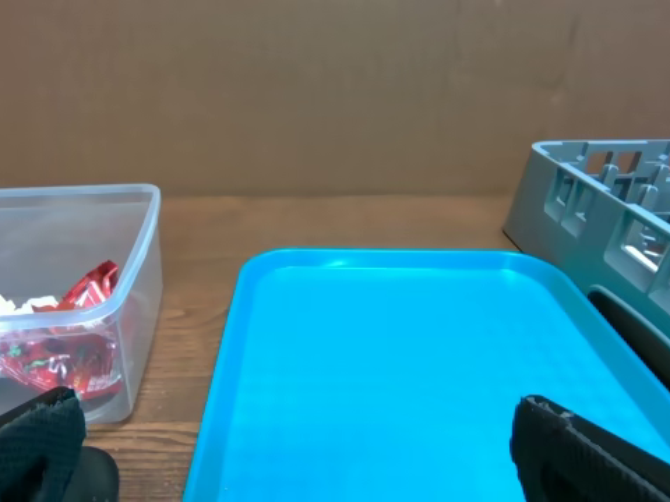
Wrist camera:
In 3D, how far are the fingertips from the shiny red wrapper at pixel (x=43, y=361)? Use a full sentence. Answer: Distance from the claw tips to the shiny red wrapper at pixel (x=43, y=361) is estimated at 8.3in.
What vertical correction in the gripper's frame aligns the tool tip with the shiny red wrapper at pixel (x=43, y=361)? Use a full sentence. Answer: The TCP, moving up or down in the end effector's frame to center on the shiny red wrapper at pixel (x=43, y=361), needs to go 3.6in down.
